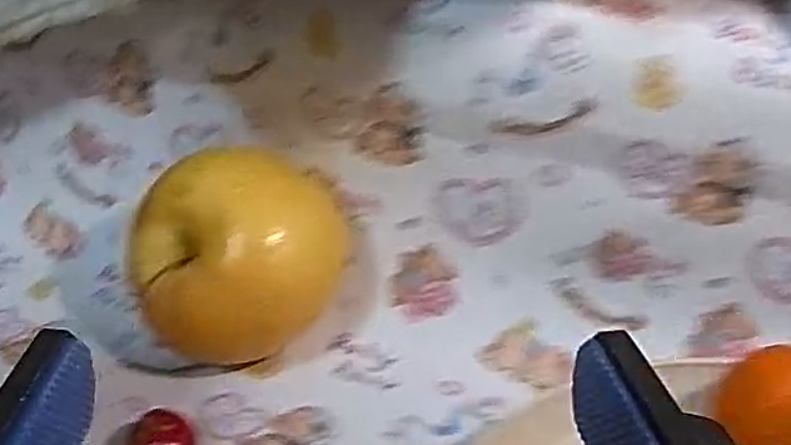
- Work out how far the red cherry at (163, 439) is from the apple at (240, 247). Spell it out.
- seventy-eight millimetres
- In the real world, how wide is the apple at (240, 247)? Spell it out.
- eighty-five millimetres
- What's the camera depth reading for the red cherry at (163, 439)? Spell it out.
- two hundred fifty-four millimetres
